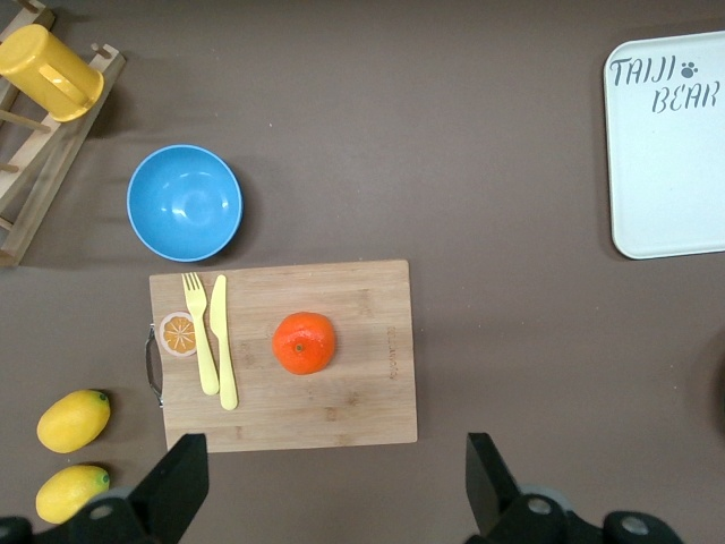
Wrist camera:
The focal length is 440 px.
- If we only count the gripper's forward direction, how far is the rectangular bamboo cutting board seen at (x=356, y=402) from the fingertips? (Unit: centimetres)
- 39.2 centimetres
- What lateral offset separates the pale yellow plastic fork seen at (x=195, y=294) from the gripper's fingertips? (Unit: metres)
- Left by 0.206 metres
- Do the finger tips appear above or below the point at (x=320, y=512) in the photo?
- Above
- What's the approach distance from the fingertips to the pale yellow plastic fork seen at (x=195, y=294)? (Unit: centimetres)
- 39.0 centimetres
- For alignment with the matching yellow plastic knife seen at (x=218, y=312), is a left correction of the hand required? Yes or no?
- Yes
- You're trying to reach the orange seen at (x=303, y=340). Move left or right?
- Left
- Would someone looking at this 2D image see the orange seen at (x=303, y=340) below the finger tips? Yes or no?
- No
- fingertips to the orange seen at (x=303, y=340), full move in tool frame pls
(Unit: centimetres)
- Left by 6.2 centimetres; down by 4.0 centimetres; forward by 33.5 centimetres
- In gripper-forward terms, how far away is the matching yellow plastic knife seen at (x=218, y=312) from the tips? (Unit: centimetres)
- 39.1 centimetres
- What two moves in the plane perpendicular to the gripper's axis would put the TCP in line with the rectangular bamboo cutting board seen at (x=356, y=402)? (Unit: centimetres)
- Left by 0.3 centimetres; down by 13.5 centimetres
